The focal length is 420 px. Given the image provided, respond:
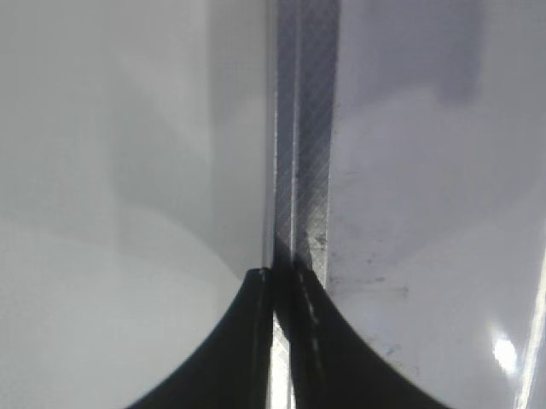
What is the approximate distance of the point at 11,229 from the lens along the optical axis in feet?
0.39

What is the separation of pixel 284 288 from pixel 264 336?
0.111 ft

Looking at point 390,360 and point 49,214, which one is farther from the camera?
point 390,360

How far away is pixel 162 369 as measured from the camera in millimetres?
136

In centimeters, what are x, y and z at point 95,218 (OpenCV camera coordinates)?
(-5.1, 0.8, 12.1)

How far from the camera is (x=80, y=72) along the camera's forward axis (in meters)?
0.11

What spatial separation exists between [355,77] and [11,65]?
89 millimetres

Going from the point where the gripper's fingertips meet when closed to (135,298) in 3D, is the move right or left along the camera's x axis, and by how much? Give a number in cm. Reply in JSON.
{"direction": "left", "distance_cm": 4.5}

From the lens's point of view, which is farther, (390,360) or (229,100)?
(390,360)

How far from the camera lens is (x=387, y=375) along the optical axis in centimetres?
7.0

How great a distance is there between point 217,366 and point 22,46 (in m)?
0.09

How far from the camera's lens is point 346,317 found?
13.4 cm

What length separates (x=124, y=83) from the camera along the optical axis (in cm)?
11.2

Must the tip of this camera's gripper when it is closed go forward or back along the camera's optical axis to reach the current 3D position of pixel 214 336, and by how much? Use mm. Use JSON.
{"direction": "back", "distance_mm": 38}

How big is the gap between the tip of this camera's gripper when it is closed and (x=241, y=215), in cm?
3.1

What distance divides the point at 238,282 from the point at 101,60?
0.244ft

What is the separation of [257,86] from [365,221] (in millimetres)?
51

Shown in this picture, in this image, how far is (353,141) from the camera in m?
0.12

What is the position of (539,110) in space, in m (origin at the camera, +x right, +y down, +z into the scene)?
(0.079, -0.024, 0.125)

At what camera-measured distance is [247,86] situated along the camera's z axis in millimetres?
115

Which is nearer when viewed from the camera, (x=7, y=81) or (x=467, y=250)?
(x=7, y=81)

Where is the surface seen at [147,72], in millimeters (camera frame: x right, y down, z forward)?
(-33, -31, 112)

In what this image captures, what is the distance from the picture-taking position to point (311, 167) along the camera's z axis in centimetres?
12.0

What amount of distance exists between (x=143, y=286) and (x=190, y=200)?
0.101 feet

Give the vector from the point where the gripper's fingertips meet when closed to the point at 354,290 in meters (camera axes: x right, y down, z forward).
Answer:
(0.023, -0.004, 0.012)
